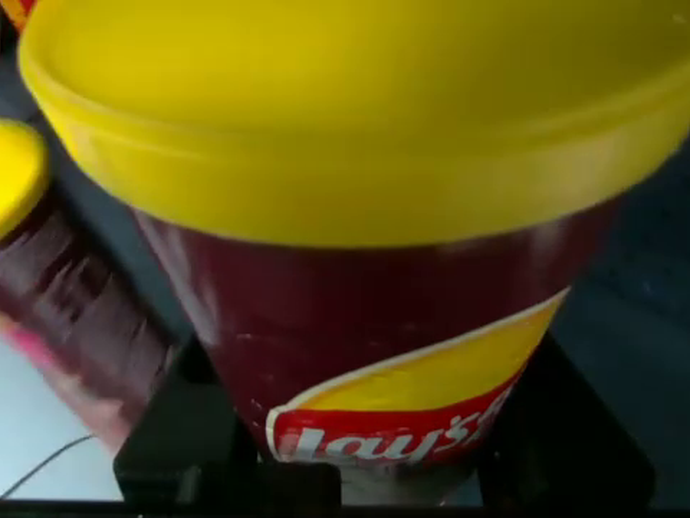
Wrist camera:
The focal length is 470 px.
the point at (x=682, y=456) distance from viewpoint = 11.7 inches
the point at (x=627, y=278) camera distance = 13.2 inches
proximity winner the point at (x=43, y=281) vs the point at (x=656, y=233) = the point at (x=43, y=281)
